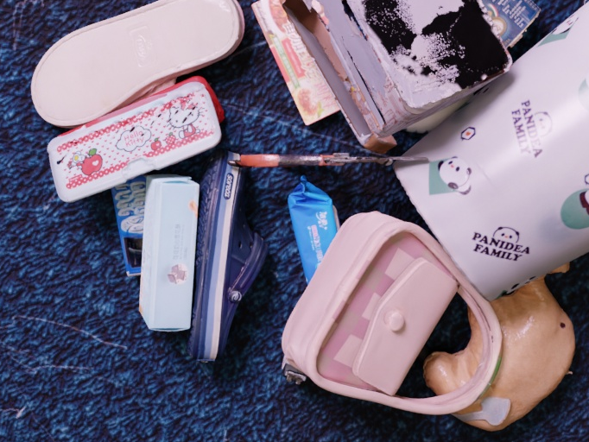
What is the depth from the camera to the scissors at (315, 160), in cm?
84.9
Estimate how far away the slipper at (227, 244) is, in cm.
92.8
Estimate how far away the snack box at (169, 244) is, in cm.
91.8
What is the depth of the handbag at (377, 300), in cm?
85.5
